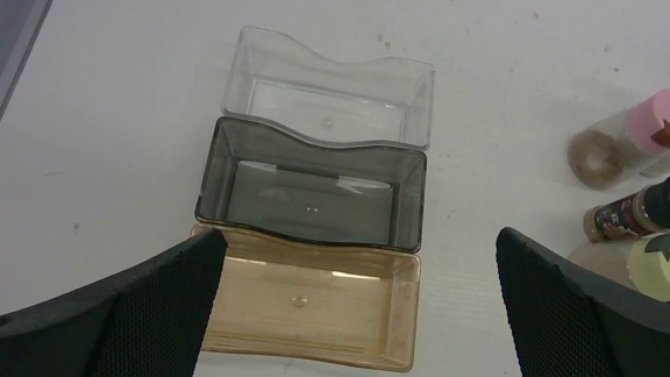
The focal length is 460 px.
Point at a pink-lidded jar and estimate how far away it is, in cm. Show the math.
Position in the image: (626, 141)
Opposite edges: (622, 110), (649, 165)
Size in pixels = sqrt((649 - 622)^2 + (165 - 110)^2) = 61 px
Real size: about 5.2 cm
Depth = focal length * real size / size in pixels = 460 * 5.2 / 61 = 39.2 cm
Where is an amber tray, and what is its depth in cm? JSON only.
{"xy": [296, 300], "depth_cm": 36.2}
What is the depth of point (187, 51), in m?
0.41
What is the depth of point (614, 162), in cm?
42.0
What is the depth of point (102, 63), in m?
0.39
